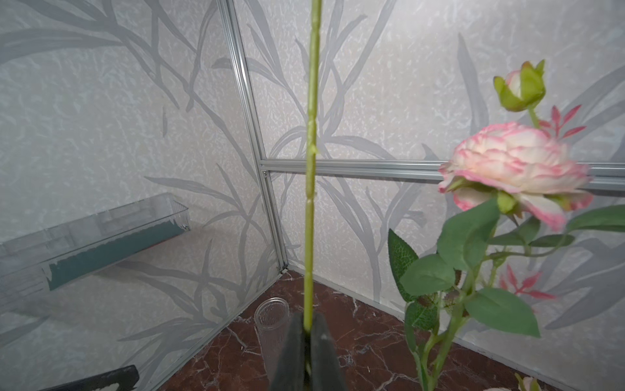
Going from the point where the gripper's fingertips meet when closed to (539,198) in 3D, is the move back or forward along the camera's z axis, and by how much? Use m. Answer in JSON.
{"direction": "forward", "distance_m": 0.030}

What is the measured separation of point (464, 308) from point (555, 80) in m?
0.37

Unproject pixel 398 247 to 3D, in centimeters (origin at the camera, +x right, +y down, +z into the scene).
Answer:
(7.8, 3.9, 18.1)

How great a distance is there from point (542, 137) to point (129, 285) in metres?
0.74

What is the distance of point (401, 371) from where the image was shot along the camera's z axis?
0.47 m

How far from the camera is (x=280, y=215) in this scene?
0.83m

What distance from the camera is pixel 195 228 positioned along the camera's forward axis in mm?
651

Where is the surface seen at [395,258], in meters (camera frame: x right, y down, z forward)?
(0.074, 0.047, 0.178)

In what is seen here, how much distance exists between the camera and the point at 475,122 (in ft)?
1.26

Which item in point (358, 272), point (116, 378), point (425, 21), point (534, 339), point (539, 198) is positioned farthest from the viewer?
point (358, 272)

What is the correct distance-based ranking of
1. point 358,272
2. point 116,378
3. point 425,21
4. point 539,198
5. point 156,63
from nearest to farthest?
point 539,198, point 116,378, point 425,21, point 156,63, point 358,272

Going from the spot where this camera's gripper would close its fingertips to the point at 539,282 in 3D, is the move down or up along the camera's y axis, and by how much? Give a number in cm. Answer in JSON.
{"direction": "down", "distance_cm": 9.5}

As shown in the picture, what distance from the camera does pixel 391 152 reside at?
495mm

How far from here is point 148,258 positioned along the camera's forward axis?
56.8cm

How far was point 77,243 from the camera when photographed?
0.46 metres

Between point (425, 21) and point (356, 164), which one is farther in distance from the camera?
point (356, 164)

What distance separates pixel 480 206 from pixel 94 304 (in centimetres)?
72.4

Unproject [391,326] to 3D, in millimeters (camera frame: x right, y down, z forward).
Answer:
(225, 313, 569)

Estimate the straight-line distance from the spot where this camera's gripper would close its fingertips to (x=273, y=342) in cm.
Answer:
36.8

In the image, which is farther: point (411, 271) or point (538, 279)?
point (538, 279)

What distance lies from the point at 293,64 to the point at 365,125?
0.826 ft

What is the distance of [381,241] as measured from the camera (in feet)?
1.95

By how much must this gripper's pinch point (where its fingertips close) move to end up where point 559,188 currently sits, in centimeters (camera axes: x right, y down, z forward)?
(14.1, -5.5, 2.6)

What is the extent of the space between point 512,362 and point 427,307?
20.21 inches

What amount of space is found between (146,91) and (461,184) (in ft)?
2.16

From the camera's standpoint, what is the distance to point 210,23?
619 millimetres

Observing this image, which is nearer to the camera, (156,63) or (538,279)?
(538,279)
